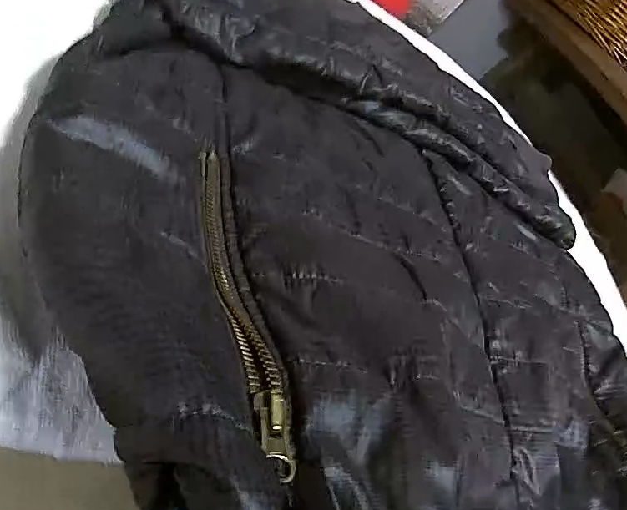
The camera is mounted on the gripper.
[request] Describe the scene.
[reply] A dark, shiny quilted garment lies on a white surface, with a slanted zipper on its front. A woven, wicker-like item sits in the top right corner, and a bit of red shows at the top edge.
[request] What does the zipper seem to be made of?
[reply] It seems to be made of brass-colored metal.
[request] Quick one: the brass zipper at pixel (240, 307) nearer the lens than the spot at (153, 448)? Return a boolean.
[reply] false
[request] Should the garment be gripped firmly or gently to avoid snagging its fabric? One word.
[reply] Gently
